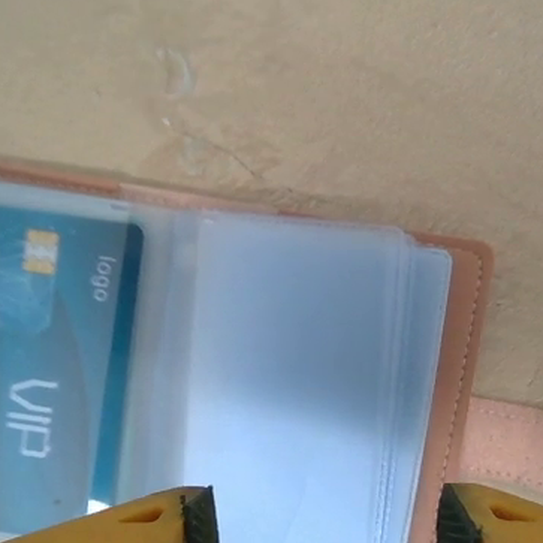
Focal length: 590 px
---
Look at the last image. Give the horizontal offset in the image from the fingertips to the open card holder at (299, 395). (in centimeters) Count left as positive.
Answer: 0.8
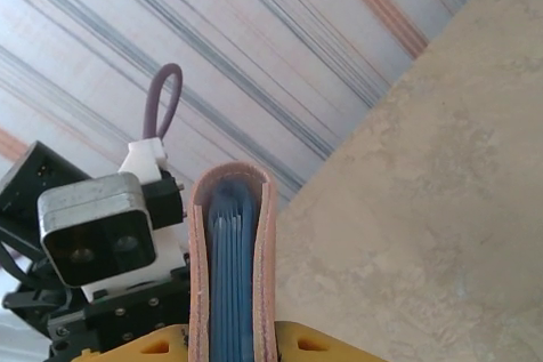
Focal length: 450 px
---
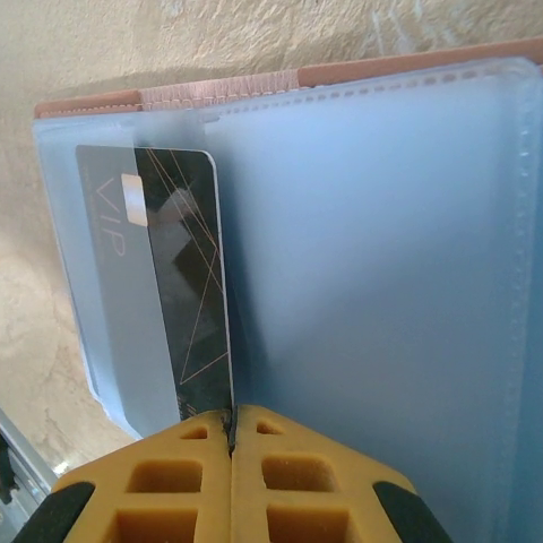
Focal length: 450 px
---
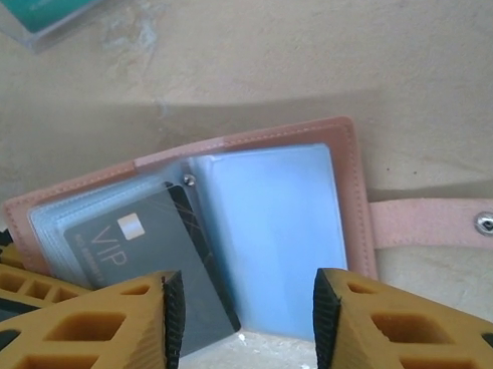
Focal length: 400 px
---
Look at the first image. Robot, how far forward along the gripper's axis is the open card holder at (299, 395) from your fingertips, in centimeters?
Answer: 5.8
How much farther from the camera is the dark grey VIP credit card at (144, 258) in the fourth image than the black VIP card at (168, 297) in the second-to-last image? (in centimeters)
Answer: 7.3
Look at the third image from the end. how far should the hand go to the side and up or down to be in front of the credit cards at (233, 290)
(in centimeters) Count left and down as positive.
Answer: 0.1, -2.1
